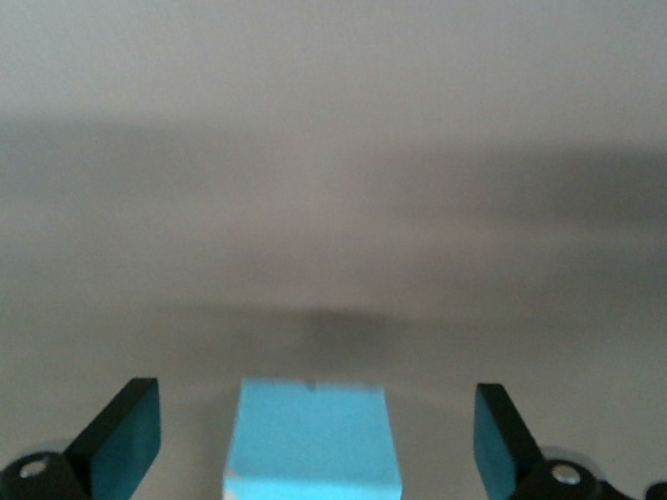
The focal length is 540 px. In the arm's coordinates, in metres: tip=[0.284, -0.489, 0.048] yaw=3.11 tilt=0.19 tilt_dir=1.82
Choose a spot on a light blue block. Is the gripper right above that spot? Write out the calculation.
Light blue block: pixel (314, 457)
Spot straight below the gripper: (318, 409)
Gap right in the image ≈ -0.001 m
Gap up in the image ≈ -0.003 m
Image right, in the arm's axes = (cos(yaw), sin(yaw)) = (cos(3.11), sin(3.11)) = (-1.000, 0.032)
Image up, in the arm's axes = (-sin(yaw), cos(yaw)) = (-0.032, -1.000)
Move = gap right × image right + gap up × image up = -0.001 × (-1.000, 0.032) + (-0.003) × (-0.032, -1.000) = (0.001, 0.003) m
New position = tip + move = (0.284, -0.489) + (0.001, 0.003) = (0.285, -0.486) m
Length of the move = √(0.001² + 0.003²) = 0.003 m
Lined up (within 0.02 m)? 0.003 < 0.02, so yes
